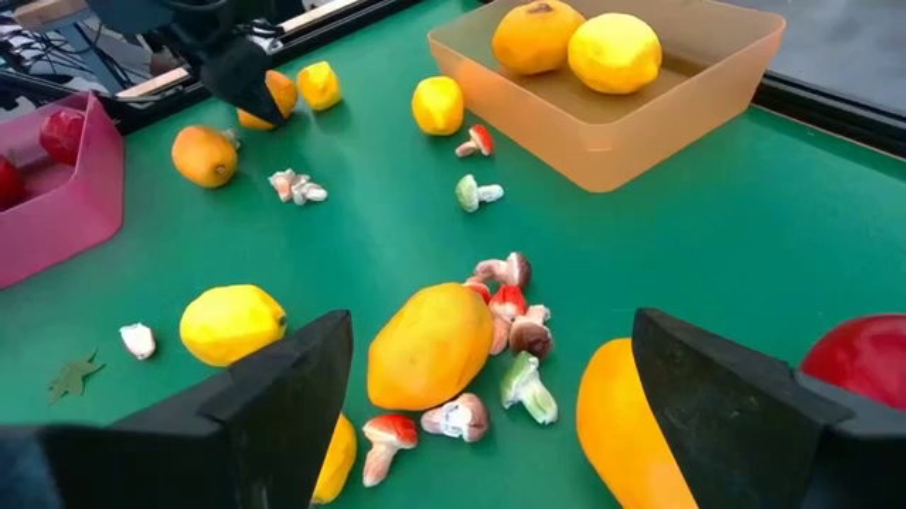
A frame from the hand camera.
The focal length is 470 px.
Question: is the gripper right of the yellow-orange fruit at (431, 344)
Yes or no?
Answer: yes

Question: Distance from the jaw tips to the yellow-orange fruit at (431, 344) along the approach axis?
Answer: ~4.2 inches

